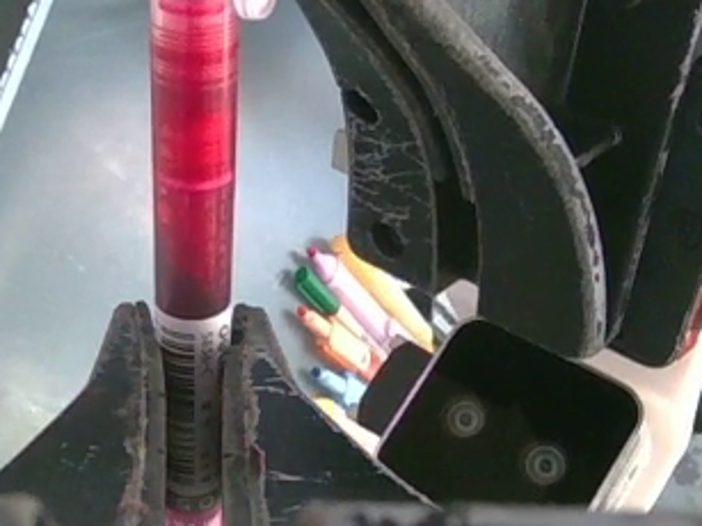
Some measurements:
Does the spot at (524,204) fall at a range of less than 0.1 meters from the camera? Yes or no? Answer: No.
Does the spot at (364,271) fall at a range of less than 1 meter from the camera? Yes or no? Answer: Yes.
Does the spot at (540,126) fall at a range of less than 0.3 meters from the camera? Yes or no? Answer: Yes.
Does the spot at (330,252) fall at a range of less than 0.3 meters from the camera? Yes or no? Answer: No.
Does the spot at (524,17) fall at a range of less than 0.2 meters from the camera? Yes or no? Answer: Yes.
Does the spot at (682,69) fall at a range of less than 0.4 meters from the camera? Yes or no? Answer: Yes.
